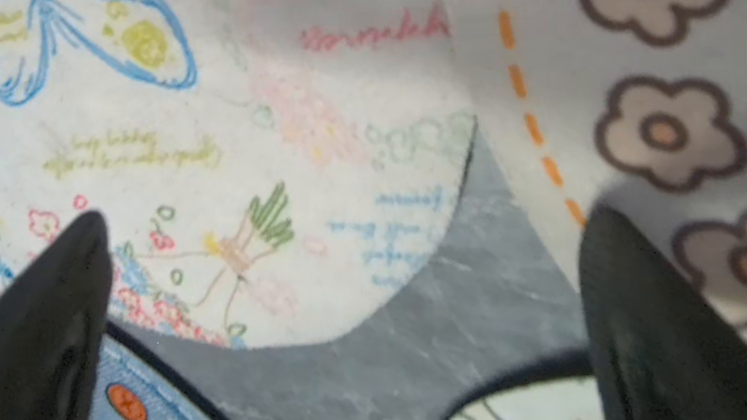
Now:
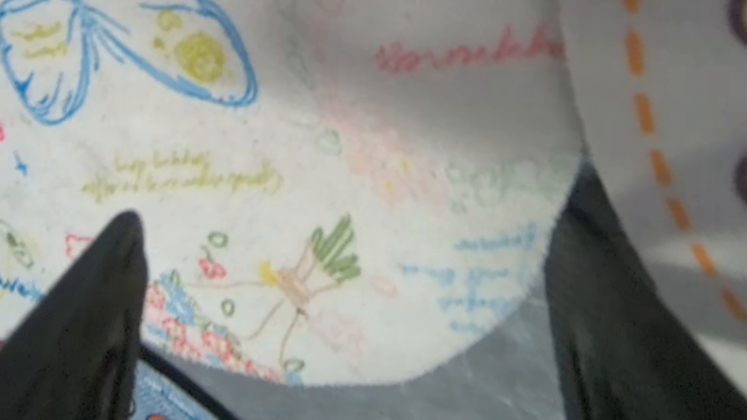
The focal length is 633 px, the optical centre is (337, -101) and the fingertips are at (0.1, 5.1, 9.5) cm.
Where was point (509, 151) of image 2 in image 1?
[415, 116]
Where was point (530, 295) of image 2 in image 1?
[438, 253]
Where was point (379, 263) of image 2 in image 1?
[310, 224]
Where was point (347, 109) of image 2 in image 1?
[277, 86]
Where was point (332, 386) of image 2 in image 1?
[272, 348]
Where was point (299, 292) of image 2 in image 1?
[240, 260]
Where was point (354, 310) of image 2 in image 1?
[288, 273]
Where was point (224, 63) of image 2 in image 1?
[166, 48]
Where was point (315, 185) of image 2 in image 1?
[252, 157]
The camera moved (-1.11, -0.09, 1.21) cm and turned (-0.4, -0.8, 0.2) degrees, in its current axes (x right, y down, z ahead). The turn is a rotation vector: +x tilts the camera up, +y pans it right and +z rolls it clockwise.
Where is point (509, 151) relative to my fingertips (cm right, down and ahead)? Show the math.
In image 1: (415, 116)
Lens distortion: small
With the camera's turn undone = (415, 116) rotated by (0.4, 0.8, -0.2) degrees = (425, 111)
Disparity in x = 425 − 509 = -84 px
Pixels from centre = 425 − 337 = 88 px
Depth = (focal length × move right − pixels from centre × move ahead) ÷ disparity = (633 × (-1.11) − 88 × 1.21) ÷ (-84) = (-702.63 − 106.48) ÷ (-84) = -809.11 ÷ (-84) = 9.6 cm
Right of the camera ≈ 2.6 cm
Down from the camera ≈ 3.6 cm
Offset = (right, down, depth) − fingertips = (2.6, 3.6, 9.6) − (0.1, 5.1, 9.5) = (2.5, -1.5, 0.1) cm
Between the fingers? maybe
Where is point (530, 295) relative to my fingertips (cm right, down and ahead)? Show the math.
In image 1: (438, 253)
Lens distortion: small
With the camera's turn undone = (438, 253) rotated by (0.4, 0.8, -0.2) degrees = (448, 248)
Disparity in x = 448 − 530 = -82 px
Pixels from centre = 448 − 337 = 111 px
Depth = (focal length × move right − pixels from centre × move ahead) ÷ disparity = (633 × (-1.11) − 111 × 1.21) ÷ (-82) = (-702.63 − 134.31) ÷ (-82) = -836.94 ÷ (-82) = 10.2 cm
Right of the camera ≈ 3.1 cm
Down from the camera ≈ 6.0 cm
Offset = (right, down, depth) − fingertips = (3.1, 6.0, 10.2) − (0.1, 5.1, 9.5) = (3.0, 0.9, 0.7) cm
Between the fingers? maybe
